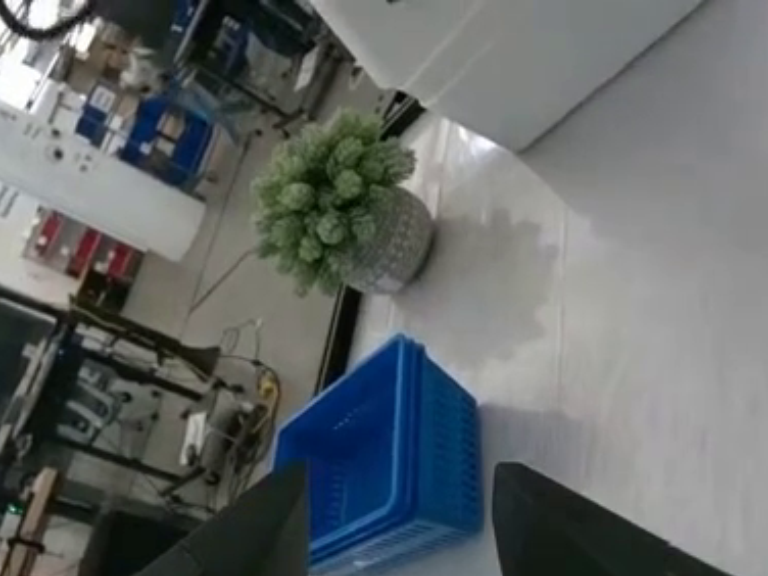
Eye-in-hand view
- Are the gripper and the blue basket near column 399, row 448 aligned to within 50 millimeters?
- No.
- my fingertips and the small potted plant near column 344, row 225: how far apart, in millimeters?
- Around 407 millimeters.
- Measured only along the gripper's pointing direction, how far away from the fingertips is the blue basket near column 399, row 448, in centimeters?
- Around 21.3 centimeters.
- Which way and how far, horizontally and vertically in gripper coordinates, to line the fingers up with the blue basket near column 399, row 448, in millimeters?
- Right by 18 millimeters, down by 98 millimeters.
